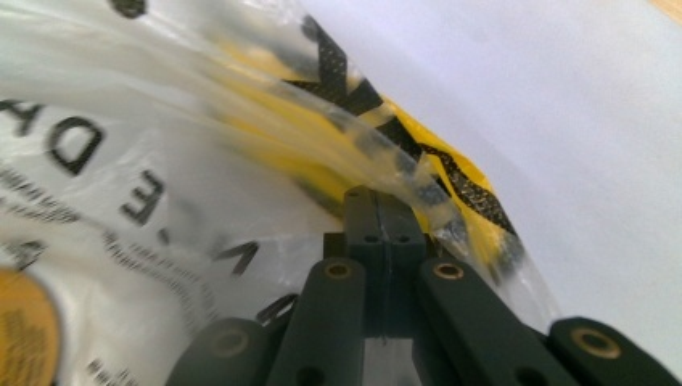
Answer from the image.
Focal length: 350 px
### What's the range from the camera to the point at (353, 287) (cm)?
approximately 6.6 cm

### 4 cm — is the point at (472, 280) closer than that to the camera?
no

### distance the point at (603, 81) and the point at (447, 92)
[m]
approximately 0.058 m

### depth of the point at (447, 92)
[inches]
approximately 5.3 in

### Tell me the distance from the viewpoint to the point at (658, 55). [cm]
approximately 13.2 cm

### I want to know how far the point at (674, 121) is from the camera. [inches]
approximately 5.0 in

